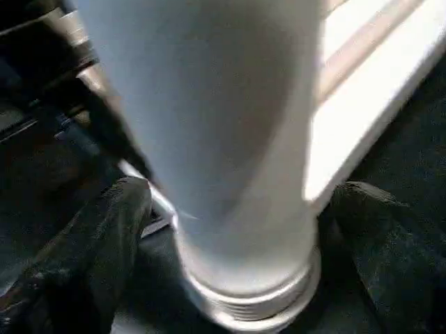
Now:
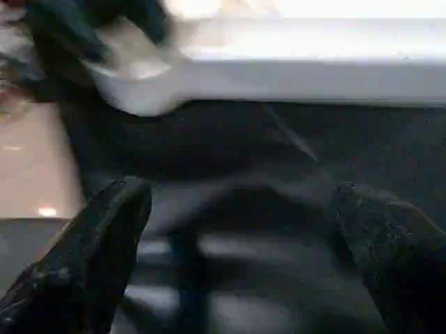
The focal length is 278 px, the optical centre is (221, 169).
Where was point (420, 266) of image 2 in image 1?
on the gripper
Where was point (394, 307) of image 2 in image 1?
on the gripper
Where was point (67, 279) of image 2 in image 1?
on the gripper
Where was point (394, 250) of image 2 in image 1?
on the gripper
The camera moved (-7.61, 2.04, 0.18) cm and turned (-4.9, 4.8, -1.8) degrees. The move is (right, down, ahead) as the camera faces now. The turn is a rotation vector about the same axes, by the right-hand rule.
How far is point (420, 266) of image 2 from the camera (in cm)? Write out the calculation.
In image 1: it moves with the camera, so can't triangulate
Estimated depth ≈ 6.3 cm
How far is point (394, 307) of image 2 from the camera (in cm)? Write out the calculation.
In image 1: it moves with the camera, so can't triangulate
Estimated depth ≈ 7.2 cm
